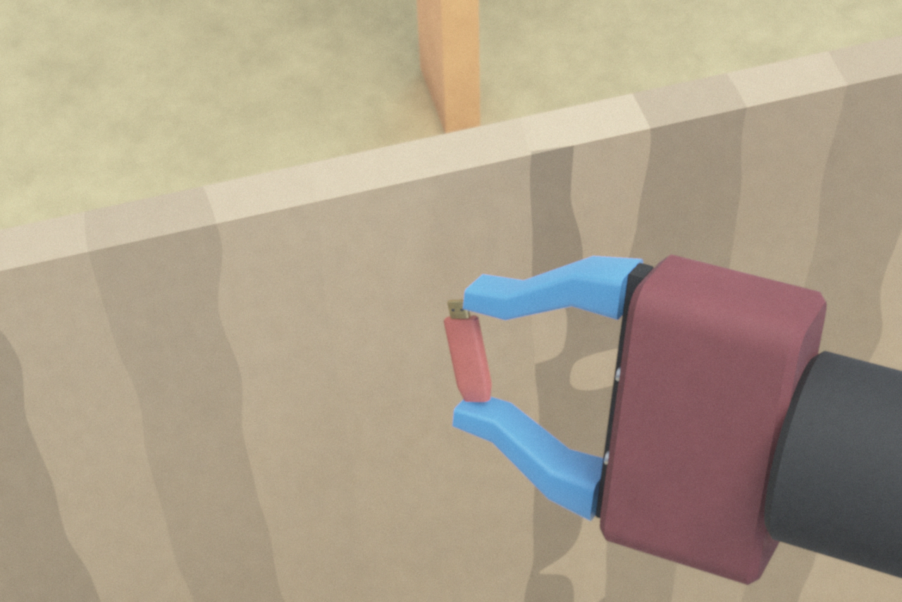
Measured in 3D, the distance from the spot at pixel [829, 11] to the spot at pixel [103, 374] is 165.2 cm.
Comparing the spot at pixel [829, 11] and the plug @ [467, 353], the smaller distance from the camera belongs to the plug @ [467, 353].
The camera is separated from the spot at pixel [459, 417] by 66.0 cm.
